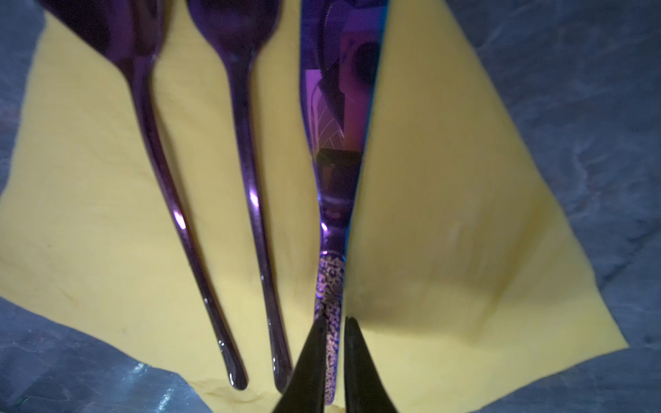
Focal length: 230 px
- Were the purple spoon at x=160, y=171 moved across to the gripper's other side, would it appear left of the gripper in the image?
- no
- Copying the photo's arrangement of the purple spoon at x=160, y=171 and the knife at x=334, y=171 onto a shelf, which side would the knife at x=334, y=171 occupy, left or right?
- right
